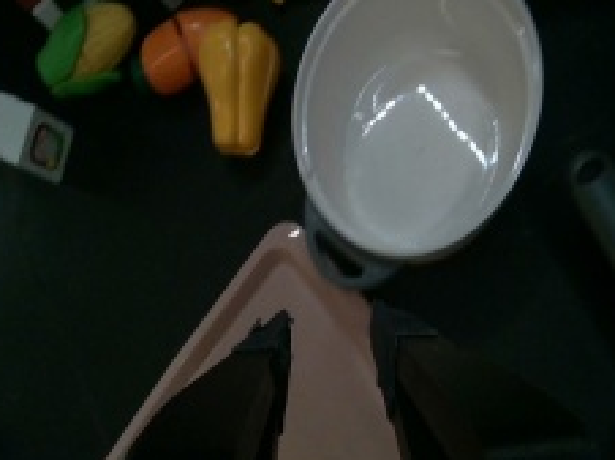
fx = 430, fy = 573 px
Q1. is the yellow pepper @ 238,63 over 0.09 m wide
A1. No

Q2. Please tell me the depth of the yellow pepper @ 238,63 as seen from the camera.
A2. About 288 mm from the camera.

